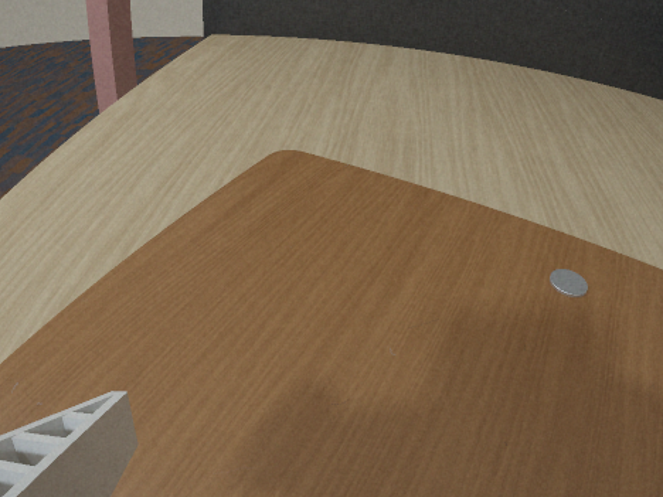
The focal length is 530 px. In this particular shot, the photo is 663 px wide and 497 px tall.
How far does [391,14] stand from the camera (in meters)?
0.610

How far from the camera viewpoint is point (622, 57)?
22.87 inches

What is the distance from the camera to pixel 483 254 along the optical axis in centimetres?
27.5

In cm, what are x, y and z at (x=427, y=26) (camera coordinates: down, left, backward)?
(-28.0, -11.6, -61.1)

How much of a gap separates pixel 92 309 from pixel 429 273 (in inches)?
6.48

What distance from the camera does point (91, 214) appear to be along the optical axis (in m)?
0.294

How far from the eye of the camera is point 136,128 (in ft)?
1.303

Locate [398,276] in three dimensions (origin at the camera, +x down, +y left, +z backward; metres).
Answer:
(0.014, -0.033, -0.256)

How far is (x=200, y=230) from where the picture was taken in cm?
28.1

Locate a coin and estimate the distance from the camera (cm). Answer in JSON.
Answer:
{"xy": [568, 283], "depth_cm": 25.5}

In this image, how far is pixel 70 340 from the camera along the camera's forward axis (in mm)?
210

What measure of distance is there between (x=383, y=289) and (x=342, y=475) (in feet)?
0.331

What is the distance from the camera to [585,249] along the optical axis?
0.285 meters

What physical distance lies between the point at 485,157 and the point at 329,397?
9.86 inches
